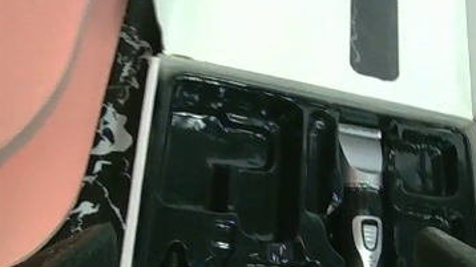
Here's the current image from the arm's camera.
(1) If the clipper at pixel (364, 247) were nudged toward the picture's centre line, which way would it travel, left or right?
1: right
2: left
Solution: 2
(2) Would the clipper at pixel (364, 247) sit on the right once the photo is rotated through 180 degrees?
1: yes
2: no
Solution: 2
